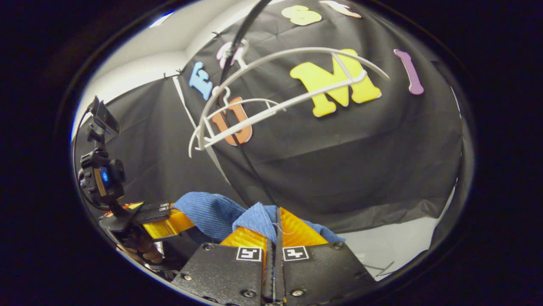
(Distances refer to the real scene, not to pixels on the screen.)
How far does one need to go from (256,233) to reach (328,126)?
57.5cm

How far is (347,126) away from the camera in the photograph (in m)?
0.51

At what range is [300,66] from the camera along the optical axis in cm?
48.1

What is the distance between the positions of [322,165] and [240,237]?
0.62 m

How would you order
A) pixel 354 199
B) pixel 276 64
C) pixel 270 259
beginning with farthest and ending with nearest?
pixel 354 199
pixel 276 64
pixel 270 259

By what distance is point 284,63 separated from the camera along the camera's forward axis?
0.51 meters

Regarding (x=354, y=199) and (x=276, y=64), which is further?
(x=354, y=199)

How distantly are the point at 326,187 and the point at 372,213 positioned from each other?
38.8 cm

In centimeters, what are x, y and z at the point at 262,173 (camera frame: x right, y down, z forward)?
(-6.3, 11.8, 82.5)

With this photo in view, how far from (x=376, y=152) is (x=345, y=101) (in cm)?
28.9

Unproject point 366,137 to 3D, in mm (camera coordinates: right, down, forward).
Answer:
(407, -92, 489)

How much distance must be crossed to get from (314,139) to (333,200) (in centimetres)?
41.1

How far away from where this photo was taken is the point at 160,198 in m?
0.70

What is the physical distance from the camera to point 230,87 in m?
0.69

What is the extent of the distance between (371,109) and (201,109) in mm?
1023

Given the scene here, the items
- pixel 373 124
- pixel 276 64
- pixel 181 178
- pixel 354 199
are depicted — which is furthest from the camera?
pixel 181 178

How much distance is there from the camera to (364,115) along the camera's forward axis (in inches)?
17.93

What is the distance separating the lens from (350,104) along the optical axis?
0.47 m

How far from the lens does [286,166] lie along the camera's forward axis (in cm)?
73.5

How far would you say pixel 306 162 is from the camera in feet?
2.21

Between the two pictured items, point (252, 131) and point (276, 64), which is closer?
point (276, 64)

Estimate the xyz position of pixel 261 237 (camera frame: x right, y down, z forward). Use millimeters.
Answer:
(-9, 67, 83)
